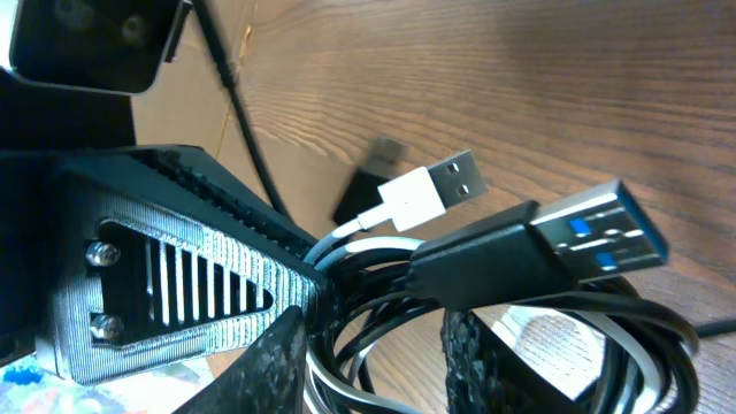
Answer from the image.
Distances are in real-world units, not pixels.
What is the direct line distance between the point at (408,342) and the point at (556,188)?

approx. 183 mm

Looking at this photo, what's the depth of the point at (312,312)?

approx. 93 mm

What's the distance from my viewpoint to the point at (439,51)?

approx. 362 mm

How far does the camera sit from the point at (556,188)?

approx. 257 mm

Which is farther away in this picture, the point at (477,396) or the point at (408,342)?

the point at (408,342)

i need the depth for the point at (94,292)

approx. 94 mm

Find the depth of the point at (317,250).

approx. 101 mm

